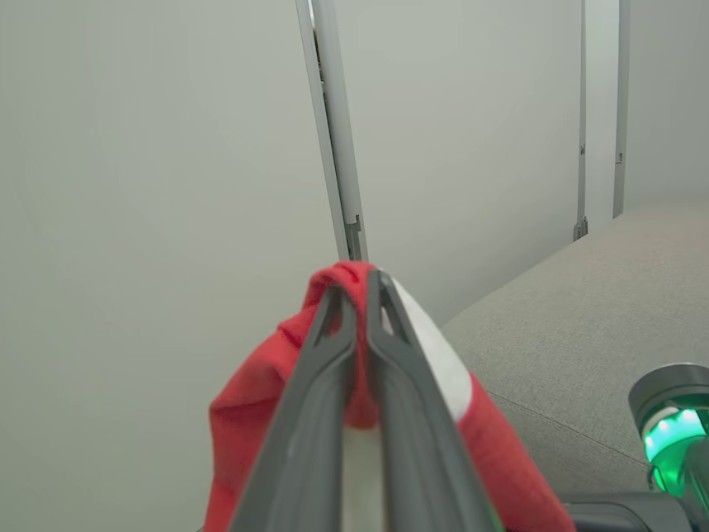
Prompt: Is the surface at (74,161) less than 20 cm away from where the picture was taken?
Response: No

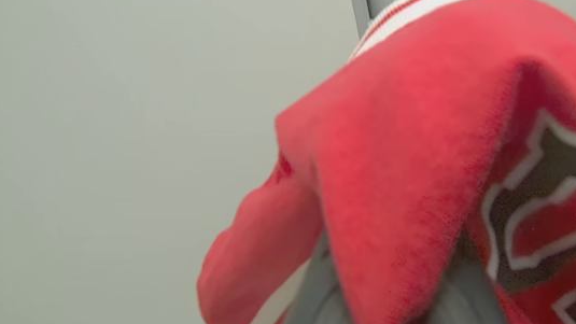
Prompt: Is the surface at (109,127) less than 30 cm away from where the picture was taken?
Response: No

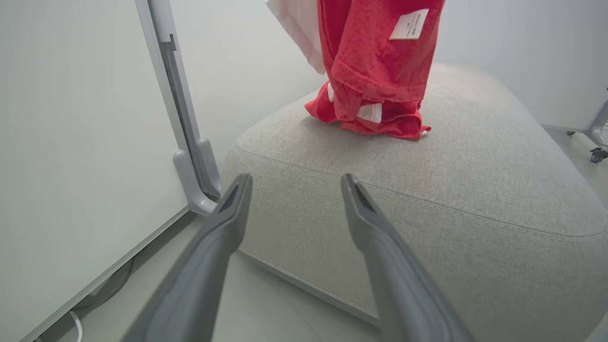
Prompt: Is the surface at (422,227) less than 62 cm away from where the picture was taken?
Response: Yes

